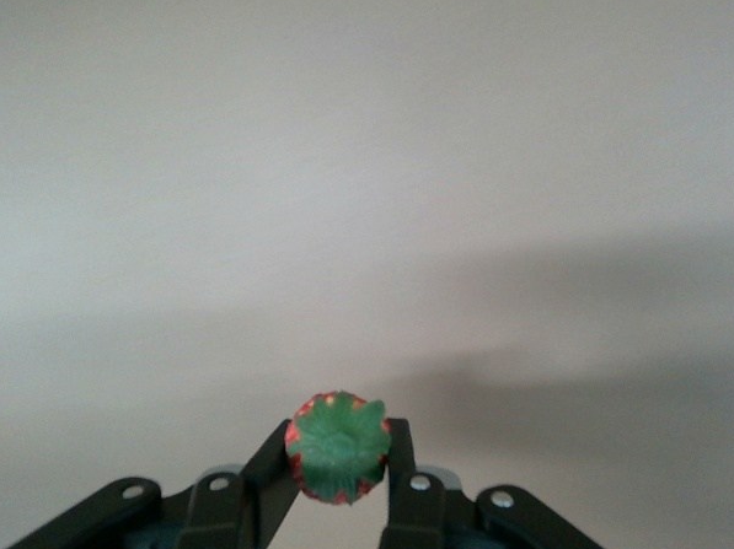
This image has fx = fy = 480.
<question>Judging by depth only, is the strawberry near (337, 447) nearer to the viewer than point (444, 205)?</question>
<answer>Yes</answer>
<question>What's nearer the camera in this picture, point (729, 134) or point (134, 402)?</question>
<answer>Point (729, 134)</answer>
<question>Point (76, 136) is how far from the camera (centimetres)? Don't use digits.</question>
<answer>Twenty-five centimetres</answer>
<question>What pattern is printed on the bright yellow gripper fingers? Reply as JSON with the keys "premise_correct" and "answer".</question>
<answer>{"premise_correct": false, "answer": "The gripper fingers are black, not bright yellow, and have no printed pattern; silver-coloured screws or pins can be seen on them."}</answer>
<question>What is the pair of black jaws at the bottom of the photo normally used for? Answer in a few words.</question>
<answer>Grasping and holding objects</answer>
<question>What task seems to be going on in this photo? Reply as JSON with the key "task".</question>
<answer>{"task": "a gripper is holding a strawberry above a plain pale surface"}</answer>
